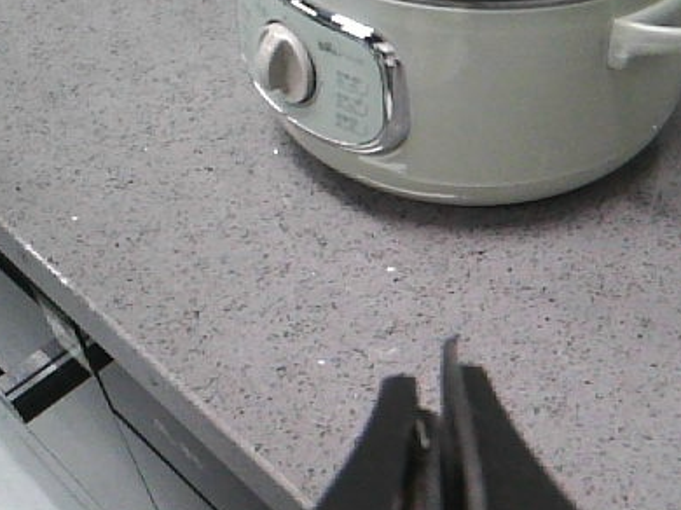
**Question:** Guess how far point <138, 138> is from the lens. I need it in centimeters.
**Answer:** about 50.9 cm

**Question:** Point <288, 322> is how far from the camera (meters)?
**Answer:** about 0.412 m

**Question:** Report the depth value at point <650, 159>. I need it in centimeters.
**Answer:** about 47.3 cm

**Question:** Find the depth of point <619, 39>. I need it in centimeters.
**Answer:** about 35.9 cm

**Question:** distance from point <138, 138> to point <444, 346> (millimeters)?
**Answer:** about 230 mm

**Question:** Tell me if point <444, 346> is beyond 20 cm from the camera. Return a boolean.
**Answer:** true

